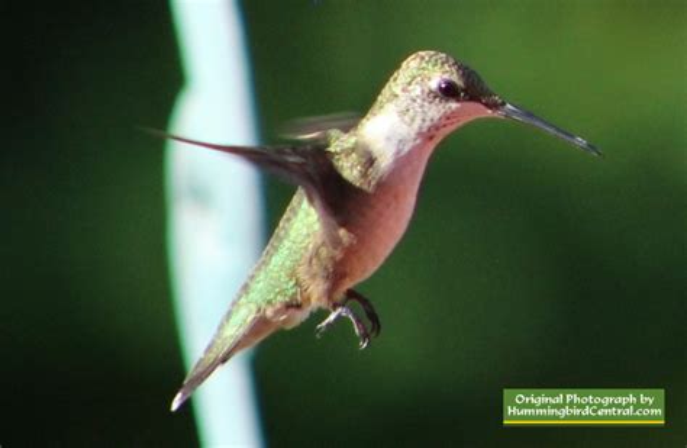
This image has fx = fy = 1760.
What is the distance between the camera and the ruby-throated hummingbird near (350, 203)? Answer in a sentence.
The camera is 0.289 m from the ruby-throated hummingbird near (350, 203).
